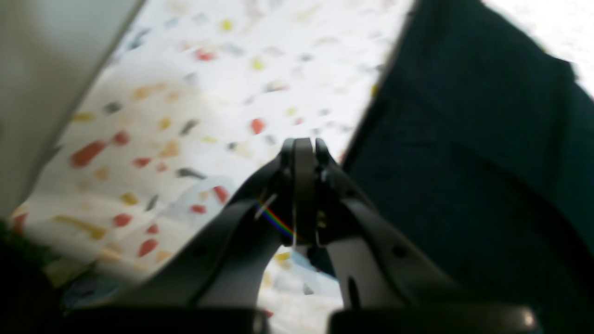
Please report the distance between the lens and pixel [312, 286]. Report lengths in centimetres.
19.5 centimetres

Depth reading at pixel [69, 280] (centimetres)?
16.0 centimetres

Pixel [255, 218] is how far from the camera (centimetres)?
8.0 centimetres

Guess how far pixel [473, 87] is from the lens. Report lengths in centimetres.
24.2 centimetres

I'd like to know the distance between pixel [255, 218] and pixel [101, 278]. Report lengths in centimetres.
15.2 centimetres

How far does the camera sit from pixel [101, 278] (centimetres)?
16.2 centimetres

what is distance of pixel [196, 95] to the camera
Report lengths in centimetres.
18.9 centimetres

